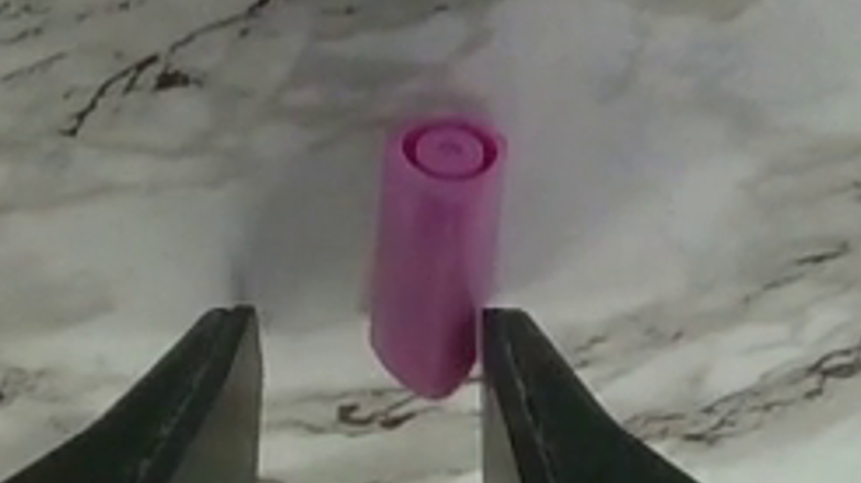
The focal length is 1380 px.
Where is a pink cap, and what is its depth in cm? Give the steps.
Position in the image: (439, 162)
Edge pixels: (375, 250), (493, 261)
Span in pixels = sqrt((493 - 375)**2 + (261 - 250)**2) = 119 px
Real span ~ 1.2 cm
Distance from the camera = focal length * real span / span in pixels = 1380 * 1.2 / 119 = 13.9 cm
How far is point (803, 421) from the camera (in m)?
0.180
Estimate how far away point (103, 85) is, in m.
0.132
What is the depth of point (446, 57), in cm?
13.4
